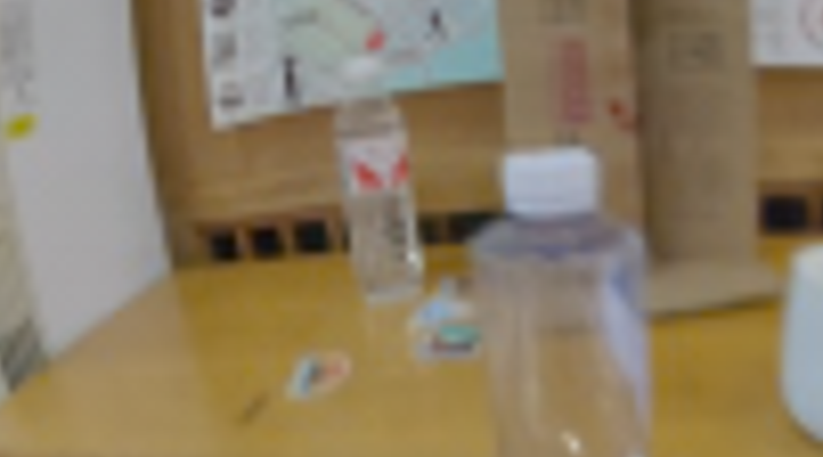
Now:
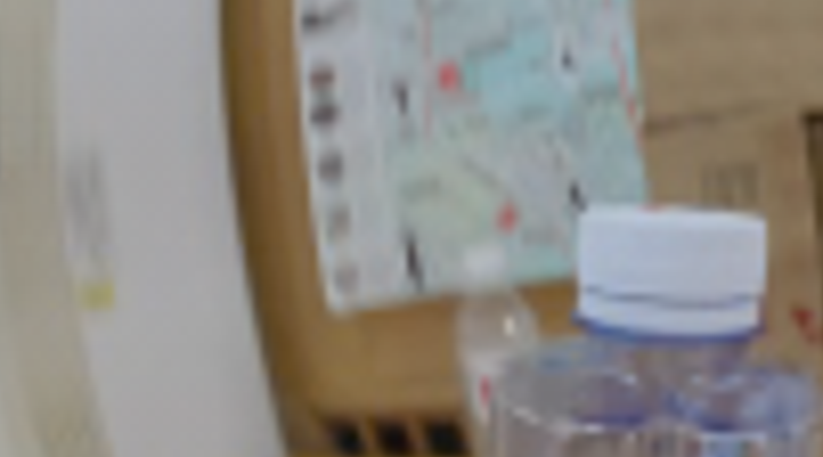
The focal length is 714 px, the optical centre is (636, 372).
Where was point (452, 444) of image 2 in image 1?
[317, 241]
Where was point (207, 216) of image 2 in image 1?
[111, 53]
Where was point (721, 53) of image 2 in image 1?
out of view
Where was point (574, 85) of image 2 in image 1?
out of view
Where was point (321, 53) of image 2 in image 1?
out of view
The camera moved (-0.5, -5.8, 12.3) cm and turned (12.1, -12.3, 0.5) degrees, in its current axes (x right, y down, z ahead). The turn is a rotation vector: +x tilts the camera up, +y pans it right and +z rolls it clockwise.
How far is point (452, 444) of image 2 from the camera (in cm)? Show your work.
Match in image 1: (317, 241)
Lens distortion: too large to triangulate
Depth by eye ≈ 84.2 cm
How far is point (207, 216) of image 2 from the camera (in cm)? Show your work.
Match in image 1: (111, 53)
Lens distortion: too large to triangulate
Depth by eye ≈ 71.3 cm
